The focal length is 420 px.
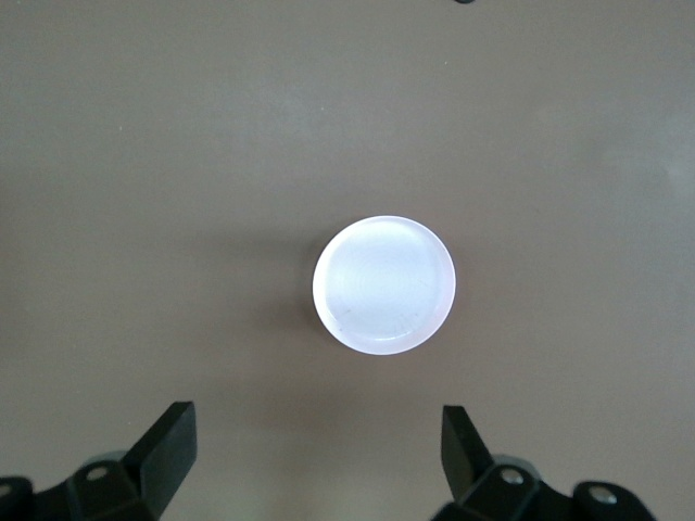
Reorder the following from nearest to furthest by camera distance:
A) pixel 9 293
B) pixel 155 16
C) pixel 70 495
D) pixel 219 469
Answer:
pixel 70 495, pixel 155 16, pixel 9 293, pixel 219 469

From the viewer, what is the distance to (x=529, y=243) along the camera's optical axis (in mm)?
566

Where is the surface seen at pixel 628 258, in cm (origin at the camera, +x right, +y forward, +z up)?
(38.8, 58.1, 0.5)

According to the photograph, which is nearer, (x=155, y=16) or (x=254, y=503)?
(x=155, y=16)

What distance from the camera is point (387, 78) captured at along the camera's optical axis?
1.674ft

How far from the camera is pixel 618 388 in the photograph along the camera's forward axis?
2.037ft

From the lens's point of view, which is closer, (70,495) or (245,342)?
(70,495)

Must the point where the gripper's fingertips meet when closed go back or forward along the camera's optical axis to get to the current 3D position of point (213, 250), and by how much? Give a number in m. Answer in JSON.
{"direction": "forward", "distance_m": 0.372}

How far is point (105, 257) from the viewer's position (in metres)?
0.53

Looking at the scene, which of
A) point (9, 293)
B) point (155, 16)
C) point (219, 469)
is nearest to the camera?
point (155, 16)

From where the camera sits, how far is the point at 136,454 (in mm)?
115

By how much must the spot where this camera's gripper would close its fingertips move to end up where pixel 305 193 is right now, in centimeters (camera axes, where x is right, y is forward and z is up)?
(-4.5, 36.7, 14.6)

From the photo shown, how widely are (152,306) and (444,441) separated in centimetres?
49.5

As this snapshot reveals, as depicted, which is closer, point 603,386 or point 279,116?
point 279,116

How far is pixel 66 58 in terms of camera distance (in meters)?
0.48

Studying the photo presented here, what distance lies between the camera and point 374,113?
0.52 meters

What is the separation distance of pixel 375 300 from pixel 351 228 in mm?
105

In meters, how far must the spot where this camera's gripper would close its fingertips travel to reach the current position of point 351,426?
0.47

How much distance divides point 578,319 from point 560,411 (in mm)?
145

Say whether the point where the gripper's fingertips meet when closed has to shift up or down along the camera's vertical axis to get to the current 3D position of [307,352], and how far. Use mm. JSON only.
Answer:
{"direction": "down", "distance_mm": 63}

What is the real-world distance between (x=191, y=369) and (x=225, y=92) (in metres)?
0.36

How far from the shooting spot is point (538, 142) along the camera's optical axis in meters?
0.54

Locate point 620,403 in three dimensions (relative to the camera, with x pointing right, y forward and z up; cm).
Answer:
(40.7, 62.6, -21.2)

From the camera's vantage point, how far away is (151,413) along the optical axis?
1.880 feet

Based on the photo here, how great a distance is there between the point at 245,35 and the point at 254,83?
54 millimetres

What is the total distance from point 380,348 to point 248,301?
0.19m

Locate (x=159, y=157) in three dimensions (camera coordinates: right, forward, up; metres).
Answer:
(-0.233, 0.509, 0.127)
